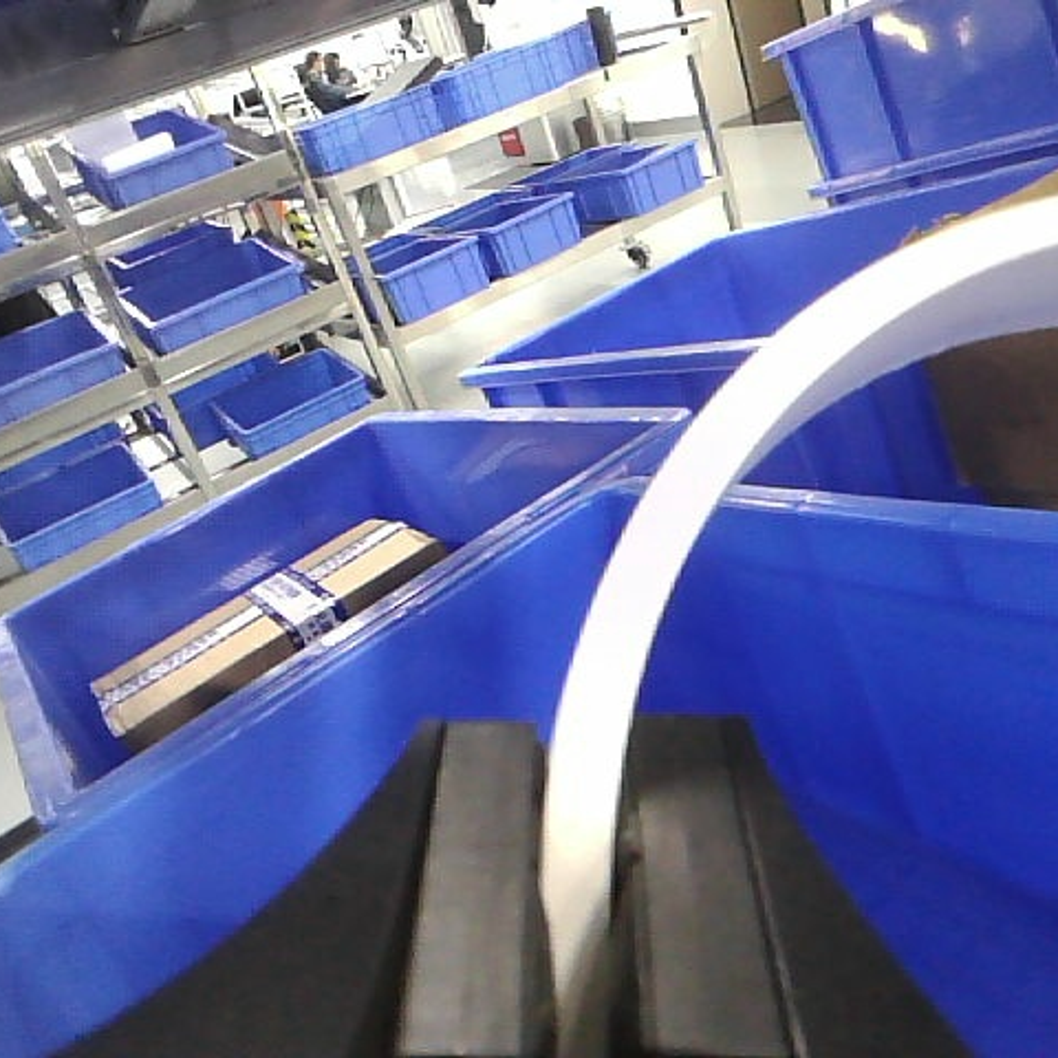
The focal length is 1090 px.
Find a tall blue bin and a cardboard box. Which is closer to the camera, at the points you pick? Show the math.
Tall blue bin: at (1019, 715), depth ≈ 36.1 cm
Cardboard box: at (221, 651), depth ≈ 78.3 cm
Depths: 36.1 < 78.3
Closer to the camera: tall blue bin
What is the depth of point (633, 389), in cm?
77.5
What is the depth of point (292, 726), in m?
0.45
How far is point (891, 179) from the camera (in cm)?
112.4
